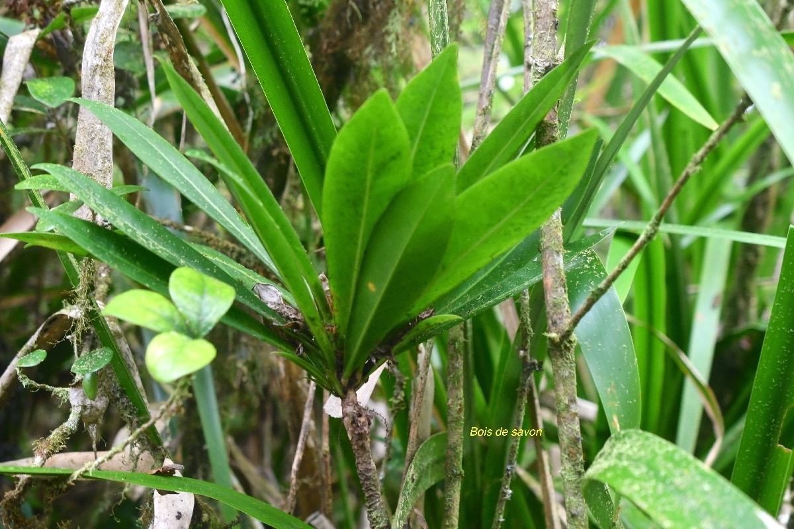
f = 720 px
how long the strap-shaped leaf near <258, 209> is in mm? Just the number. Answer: 181
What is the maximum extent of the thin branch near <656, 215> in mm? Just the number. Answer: 159
